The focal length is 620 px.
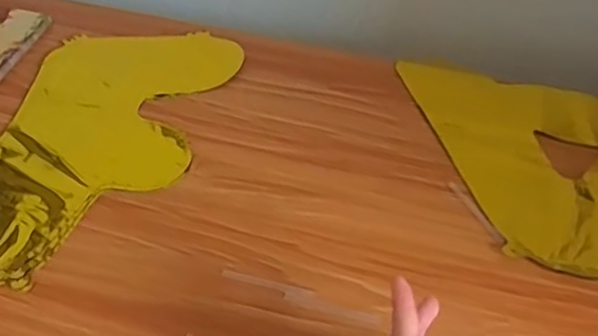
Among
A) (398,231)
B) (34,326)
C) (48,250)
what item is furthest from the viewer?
(398,231)

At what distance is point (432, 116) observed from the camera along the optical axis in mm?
704

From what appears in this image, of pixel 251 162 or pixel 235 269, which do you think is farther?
pixel 251 162

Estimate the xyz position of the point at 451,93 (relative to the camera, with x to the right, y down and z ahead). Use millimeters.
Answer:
(174, -85, 736)

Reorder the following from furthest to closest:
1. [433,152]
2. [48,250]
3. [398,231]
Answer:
[433,152], [398,231], [48,250]

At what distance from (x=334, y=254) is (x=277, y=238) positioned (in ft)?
0.175

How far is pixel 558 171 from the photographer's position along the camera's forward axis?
65.7 centimetres

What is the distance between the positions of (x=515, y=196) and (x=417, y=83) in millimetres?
187

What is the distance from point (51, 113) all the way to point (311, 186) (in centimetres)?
28.8

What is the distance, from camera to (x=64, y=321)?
1.554 feet

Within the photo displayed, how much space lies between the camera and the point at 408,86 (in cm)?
74.2

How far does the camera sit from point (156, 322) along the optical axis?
1.573 ft

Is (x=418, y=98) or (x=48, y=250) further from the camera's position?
(x=418, y=98)

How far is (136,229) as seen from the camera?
1.788ft

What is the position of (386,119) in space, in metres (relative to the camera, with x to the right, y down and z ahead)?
(0.096, -0.053, 0.695)

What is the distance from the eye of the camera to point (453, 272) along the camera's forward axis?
1.805 feet

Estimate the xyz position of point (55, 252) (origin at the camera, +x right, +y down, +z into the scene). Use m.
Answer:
(-0.212, 0.073, 0.519)

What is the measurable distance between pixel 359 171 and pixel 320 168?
0.040 meters

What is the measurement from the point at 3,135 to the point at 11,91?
98mm

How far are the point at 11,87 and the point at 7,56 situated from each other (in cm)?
4.0

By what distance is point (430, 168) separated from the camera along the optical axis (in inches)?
25.39

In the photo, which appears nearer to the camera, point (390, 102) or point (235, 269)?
point (235, 269)

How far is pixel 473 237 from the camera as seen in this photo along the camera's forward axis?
579 millimetres
